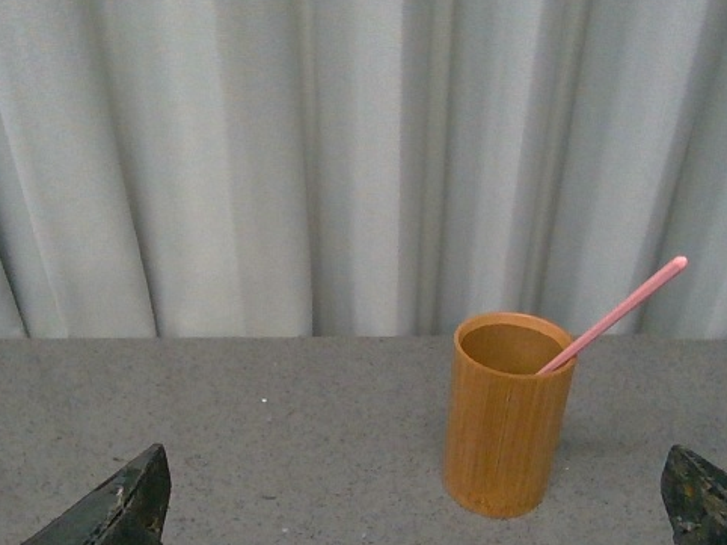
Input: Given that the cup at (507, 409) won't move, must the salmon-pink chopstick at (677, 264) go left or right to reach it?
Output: Left.
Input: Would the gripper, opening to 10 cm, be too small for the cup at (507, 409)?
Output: No.
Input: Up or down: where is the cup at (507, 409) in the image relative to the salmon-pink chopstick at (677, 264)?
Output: Down.
